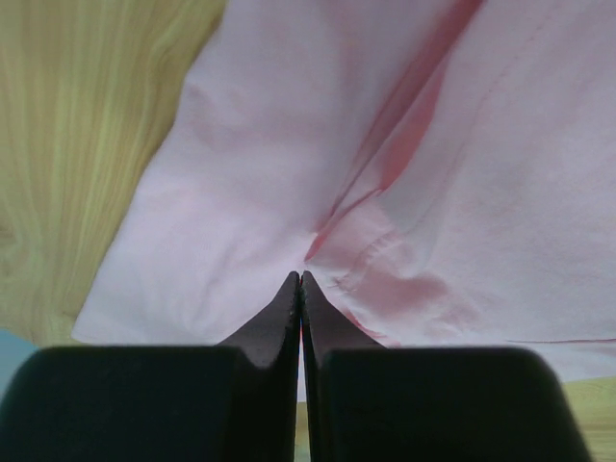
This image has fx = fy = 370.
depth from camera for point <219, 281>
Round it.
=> 25 cm
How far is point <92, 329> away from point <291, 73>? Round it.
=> 42 cm
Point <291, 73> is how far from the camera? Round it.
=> 12 cm
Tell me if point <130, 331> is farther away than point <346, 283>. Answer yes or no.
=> yes
